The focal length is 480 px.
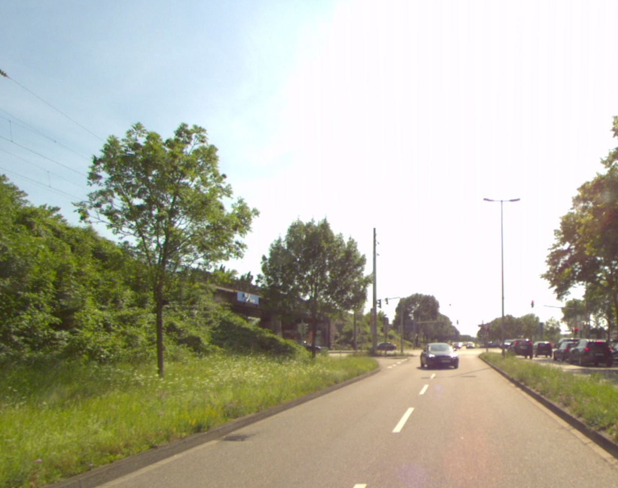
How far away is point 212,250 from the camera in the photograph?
1747 centimetres

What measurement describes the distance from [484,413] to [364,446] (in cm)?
375

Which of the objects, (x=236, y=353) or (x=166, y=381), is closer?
(x=166, y=381)

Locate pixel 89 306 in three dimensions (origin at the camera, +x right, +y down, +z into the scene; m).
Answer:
(-6.95, 2.31, 18.91)

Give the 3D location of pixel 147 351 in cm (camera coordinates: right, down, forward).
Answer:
(-521, 379, 1833)

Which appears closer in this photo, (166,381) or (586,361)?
(166,381)

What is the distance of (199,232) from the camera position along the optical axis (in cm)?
1692

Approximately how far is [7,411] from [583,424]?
10.1 meters

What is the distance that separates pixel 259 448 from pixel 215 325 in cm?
1904

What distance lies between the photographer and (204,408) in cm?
998

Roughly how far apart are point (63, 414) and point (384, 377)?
14.5m

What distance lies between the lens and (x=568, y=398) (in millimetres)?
8739

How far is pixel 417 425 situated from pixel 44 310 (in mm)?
13561

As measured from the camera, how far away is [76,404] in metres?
10.6

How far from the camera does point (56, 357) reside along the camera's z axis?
622 inches

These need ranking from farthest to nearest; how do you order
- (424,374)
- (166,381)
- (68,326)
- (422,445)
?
(424,374) > (68,326) > (166,381) > (422,445)

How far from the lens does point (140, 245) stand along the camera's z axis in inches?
666

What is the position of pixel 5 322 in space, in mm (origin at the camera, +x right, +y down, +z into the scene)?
(-7032, 2126, 14266)

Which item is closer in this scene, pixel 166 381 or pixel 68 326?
pixel 166 381

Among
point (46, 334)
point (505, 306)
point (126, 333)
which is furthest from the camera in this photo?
point (505, 306)

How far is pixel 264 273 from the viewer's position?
98.3 feet

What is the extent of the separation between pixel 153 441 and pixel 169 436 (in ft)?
0.95

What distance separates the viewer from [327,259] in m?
32.7
